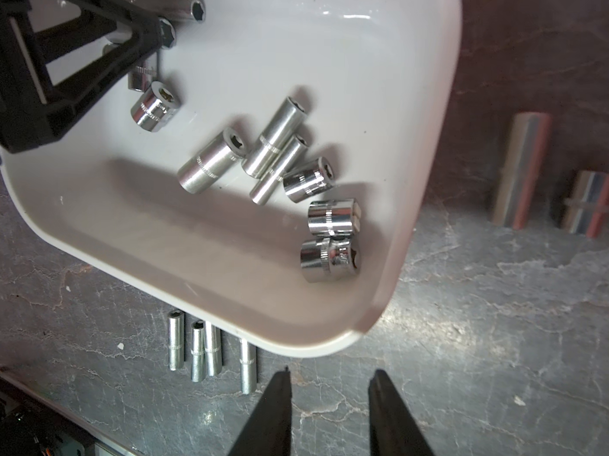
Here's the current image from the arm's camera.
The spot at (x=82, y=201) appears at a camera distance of 229 mm.
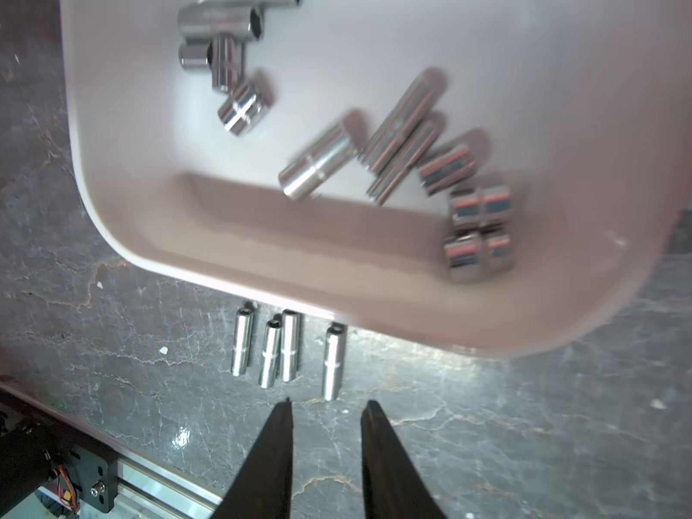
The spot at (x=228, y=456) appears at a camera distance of 251 mm.
